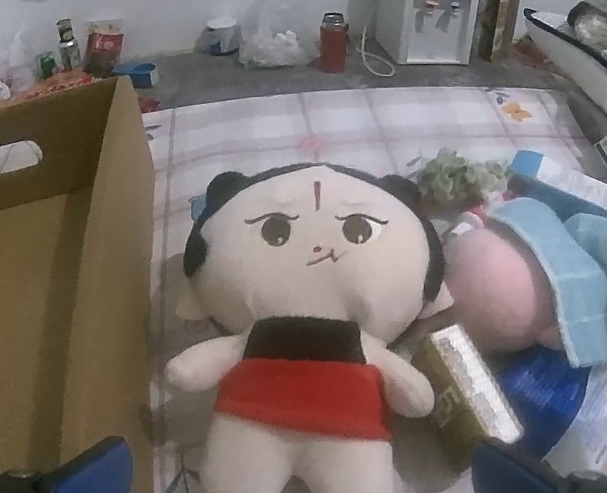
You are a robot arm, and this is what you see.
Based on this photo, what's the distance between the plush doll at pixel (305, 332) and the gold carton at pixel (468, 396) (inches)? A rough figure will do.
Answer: About 4 in apart.
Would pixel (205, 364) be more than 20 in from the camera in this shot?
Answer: No.
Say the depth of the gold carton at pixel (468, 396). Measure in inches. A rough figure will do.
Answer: 10 in from the camera.
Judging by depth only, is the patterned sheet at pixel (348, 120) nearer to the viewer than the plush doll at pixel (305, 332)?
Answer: No.
